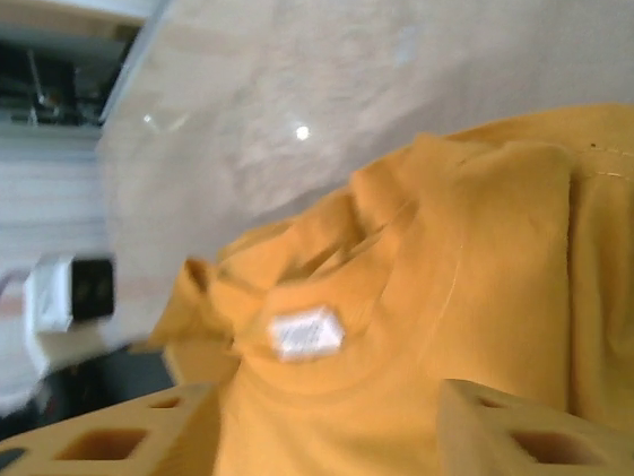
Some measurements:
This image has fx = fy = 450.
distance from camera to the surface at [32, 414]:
26 cm.
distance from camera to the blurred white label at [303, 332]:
18 cm.
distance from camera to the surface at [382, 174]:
16 cm.
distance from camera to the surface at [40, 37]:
295 cm.
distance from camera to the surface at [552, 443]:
7 cm.
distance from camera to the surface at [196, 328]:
27 cm.
